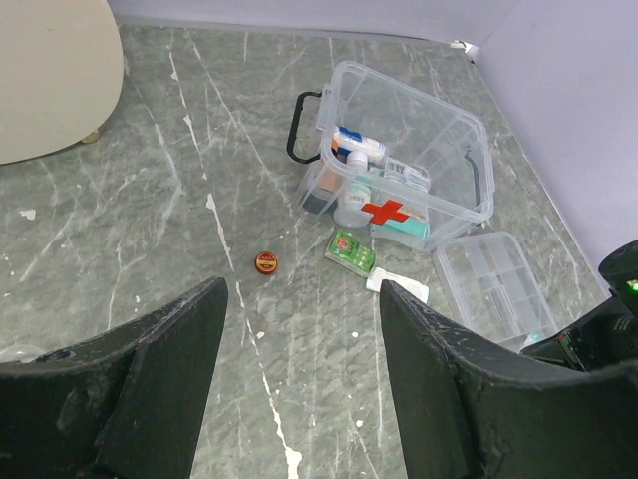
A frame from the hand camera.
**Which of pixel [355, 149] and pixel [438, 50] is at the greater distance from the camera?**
Probably pixel [438, 50].

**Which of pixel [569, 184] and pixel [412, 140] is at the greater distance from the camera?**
Probably pixel [569, 184].

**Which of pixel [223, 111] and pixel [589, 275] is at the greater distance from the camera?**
Probably pixel [589, 275].

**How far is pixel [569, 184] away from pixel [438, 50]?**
My estimate is 36.4cm.

